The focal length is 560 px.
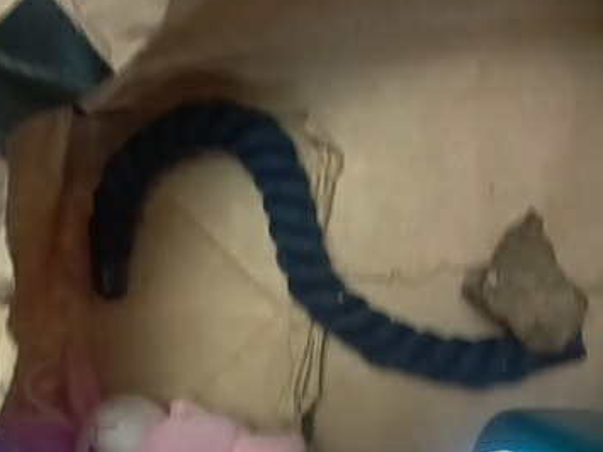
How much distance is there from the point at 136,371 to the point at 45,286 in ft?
0.159

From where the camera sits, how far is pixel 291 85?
20.6 cm

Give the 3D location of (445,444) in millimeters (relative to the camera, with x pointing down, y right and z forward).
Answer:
(75, 50, 193)

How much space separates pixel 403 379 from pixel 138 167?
0.403 ft

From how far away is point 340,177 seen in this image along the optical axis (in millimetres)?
204

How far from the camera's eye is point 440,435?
194 millimetres

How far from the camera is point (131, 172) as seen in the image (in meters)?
0.207

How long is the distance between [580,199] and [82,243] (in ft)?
0.572

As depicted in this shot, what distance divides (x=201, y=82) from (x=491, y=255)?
0.119 m

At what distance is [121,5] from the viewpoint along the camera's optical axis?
115 mm

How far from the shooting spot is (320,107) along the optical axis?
0.205 m

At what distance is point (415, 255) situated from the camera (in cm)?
19.9

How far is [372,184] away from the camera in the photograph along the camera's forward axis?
20.3cm

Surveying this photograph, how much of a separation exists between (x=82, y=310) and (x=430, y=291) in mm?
132

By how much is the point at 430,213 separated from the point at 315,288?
1.87 inches

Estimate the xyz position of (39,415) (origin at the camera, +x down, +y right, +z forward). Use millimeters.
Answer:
(68, -93, 186)

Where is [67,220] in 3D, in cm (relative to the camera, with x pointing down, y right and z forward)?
(-0.3, -8.8, 20.3)

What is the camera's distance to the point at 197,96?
207mm
